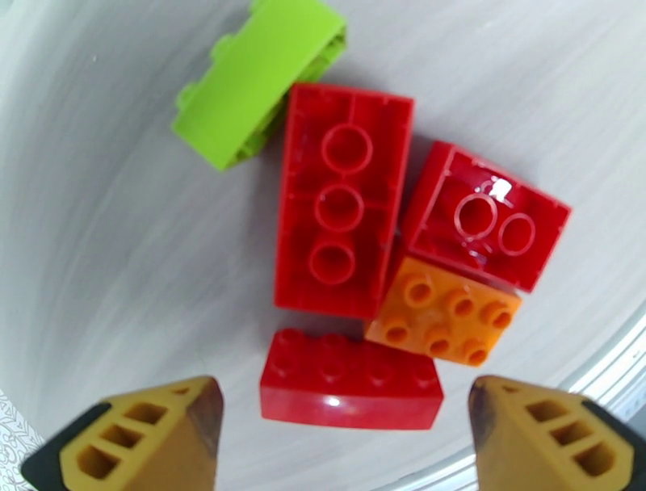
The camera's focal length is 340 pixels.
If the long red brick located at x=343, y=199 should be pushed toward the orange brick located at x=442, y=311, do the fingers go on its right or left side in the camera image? left
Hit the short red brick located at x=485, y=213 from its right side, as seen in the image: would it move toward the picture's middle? yes
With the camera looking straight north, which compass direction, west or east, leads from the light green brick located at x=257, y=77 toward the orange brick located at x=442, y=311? east
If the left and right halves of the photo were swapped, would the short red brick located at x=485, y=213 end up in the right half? no
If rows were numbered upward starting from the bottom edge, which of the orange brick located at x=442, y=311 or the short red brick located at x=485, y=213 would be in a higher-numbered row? the short red brick
